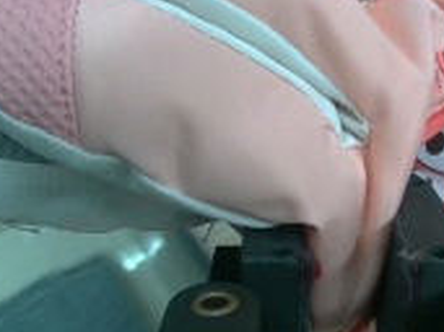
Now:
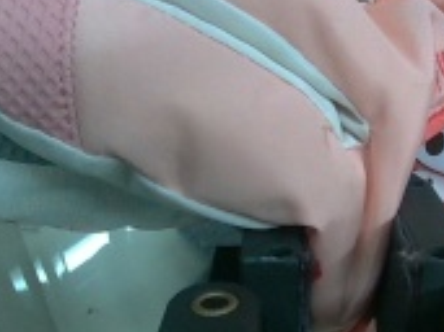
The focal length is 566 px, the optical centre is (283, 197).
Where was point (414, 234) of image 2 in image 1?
on the gripper
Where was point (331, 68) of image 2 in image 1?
moved
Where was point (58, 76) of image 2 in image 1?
moved
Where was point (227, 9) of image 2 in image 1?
moved
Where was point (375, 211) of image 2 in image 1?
moved
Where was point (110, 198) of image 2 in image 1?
on the gripper
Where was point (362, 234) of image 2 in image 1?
moved
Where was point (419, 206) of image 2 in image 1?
on the gripper
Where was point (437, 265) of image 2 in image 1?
on the gripper
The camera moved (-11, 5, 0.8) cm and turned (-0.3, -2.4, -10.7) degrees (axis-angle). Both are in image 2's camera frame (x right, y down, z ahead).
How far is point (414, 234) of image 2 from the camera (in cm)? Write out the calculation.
Same point in image 1: it moves with the camera, so can't triangulate
Depth by eye ≈ 7.8 cm
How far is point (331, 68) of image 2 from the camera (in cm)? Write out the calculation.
Same point in image 1: it moved, so can't triangulate
Depth by eye ≈ 7.7 cm
